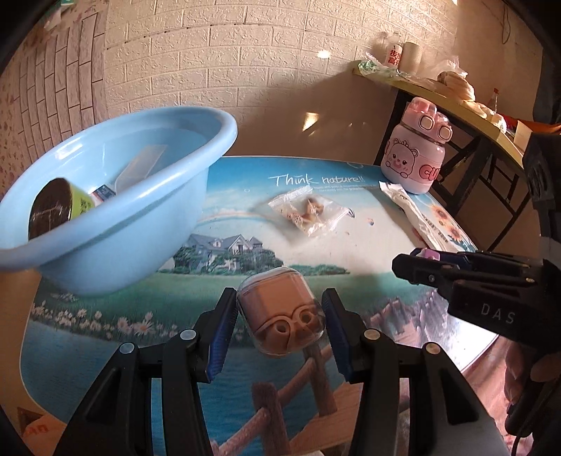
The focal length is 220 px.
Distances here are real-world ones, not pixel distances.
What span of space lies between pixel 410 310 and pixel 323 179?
0.688ft

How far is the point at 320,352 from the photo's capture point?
5.07 inches

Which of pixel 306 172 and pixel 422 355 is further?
pixel 306 172

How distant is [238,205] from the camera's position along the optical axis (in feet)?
0.755

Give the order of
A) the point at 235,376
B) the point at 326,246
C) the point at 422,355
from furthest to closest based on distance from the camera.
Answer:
the point at 326,246 → the point at 235,376 → the point at 422,355

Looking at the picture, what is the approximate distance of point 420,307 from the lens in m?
0.161

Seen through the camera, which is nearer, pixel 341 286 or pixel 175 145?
pixel 341 286

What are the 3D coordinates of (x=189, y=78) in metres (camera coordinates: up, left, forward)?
(0.520, 0.295, 0.514)

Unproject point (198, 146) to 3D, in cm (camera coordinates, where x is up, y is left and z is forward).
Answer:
(9.5, 8.5, 19.8)

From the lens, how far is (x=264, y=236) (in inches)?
7.91

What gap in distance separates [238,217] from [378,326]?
0.164 meters

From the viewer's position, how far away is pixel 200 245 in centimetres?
18.4

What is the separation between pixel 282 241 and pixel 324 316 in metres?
0.104

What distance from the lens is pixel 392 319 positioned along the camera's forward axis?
150 millimetres

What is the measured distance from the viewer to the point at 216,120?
0.171 metres

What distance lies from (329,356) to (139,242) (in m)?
0.139

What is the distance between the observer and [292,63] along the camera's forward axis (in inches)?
21.21
